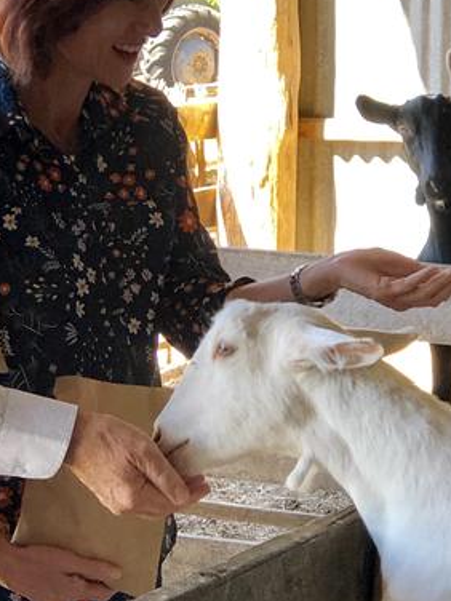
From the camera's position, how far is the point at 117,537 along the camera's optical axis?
97.7 inches

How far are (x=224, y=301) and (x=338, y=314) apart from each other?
7.86ft

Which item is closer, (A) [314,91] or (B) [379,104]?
(B) [379,104]

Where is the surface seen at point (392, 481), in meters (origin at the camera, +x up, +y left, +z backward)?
(-0.24, -0.22, -2.25)

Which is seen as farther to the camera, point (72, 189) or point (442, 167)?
point (442, 167)

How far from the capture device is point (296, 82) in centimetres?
940

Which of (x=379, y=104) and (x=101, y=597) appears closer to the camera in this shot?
(x=101, y=597)

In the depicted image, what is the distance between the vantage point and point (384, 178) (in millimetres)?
9426

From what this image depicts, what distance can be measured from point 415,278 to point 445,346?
2.77 m

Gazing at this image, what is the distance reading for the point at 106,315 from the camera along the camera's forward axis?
8.69 feet

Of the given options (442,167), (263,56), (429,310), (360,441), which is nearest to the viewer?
(360,441)

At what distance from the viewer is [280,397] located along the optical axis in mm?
2371

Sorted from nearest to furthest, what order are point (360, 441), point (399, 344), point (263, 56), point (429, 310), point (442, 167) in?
point (360, 441)
point (399, 344)
point (429, 310)
point (442, 167)
point (263, 56)

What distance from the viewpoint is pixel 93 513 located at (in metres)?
2.43

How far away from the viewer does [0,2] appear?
8.49ft

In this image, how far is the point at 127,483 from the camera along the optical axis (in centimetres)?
218

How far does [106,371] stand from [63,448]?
0.54 m

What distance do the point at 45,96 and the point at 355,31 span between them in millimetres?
6953

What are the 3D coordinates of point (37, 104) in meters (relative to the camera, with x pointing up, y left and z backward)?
(0.30, 0.29, -2.62)

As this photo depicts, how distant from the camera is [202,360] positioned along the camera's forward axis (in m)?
2.46

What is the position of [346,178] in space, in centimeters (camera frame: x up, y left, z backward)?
(68, -67, -950)

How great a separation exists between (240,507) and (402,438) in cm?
294

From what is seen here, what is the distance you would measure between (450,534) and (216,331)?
49 cm
